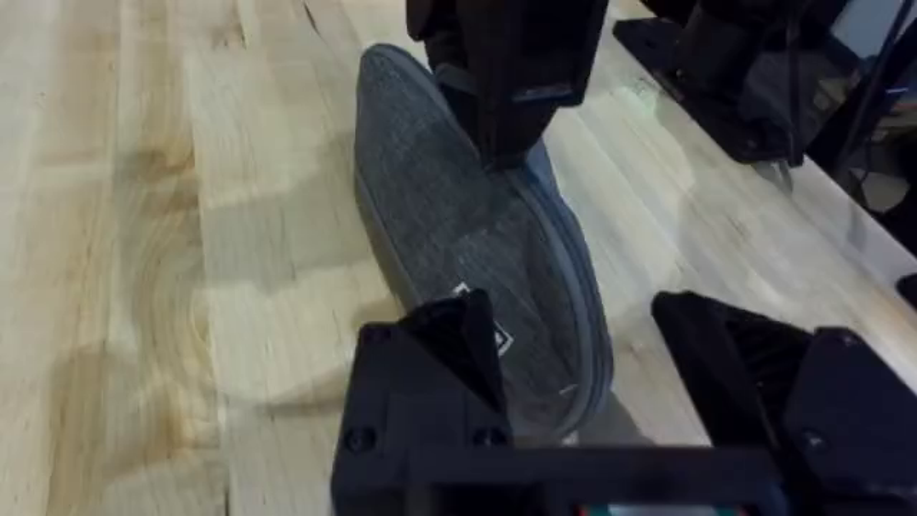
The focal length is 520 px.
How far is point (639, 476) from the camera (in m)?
0.09
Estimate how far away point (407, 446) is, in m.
0.11
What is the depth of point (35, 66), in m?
0.38
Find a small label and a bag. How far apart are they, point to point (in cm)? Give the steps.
Small label: at (507, 337), depth ~ 22.5 cm
Bag: at (473, 228), depth ~ 24.0 cm
Offset across the image ~ 5.0 cm
Depth offset = 24.0 - 22.5 = 1.5 cm
Straight-line distance = sqrt(offset across the image**2 + depth offset**2) = sqrt(5.0**2 + 1.5**2) = 5.2 cm
